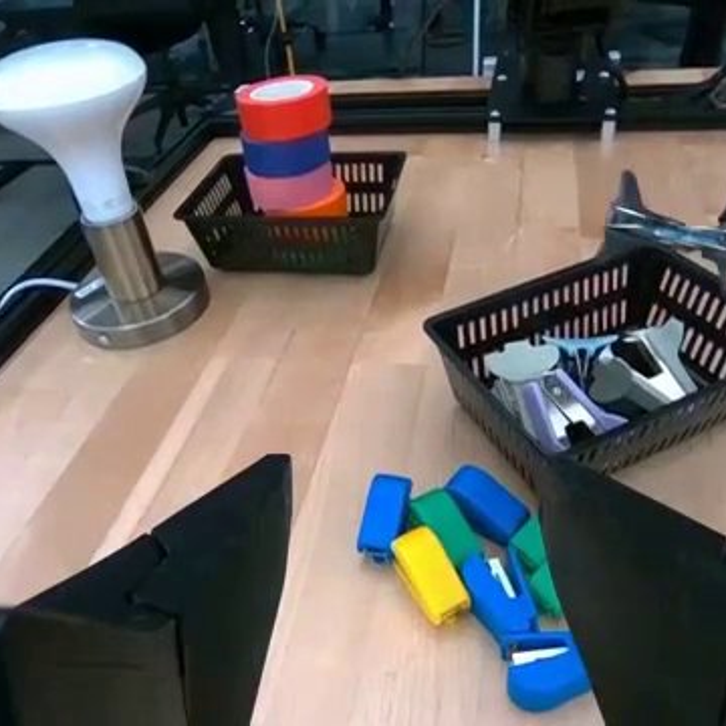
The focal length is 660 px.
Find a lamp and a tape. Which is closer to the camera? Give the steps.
Lamp: pixel (57, 91), depth: about 35.4 cm
Tape: pixel (281, 103), depth: about 42.0 cm
Comparison: 35.4 < 42.0
Closer: lamp
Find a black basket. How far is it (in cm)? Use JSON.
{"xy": [640, 289], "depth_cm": 39.3}
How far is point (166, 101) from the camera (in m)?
2.93
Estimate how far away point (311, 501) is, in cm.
33.1
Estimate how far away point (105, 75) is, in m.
0.37
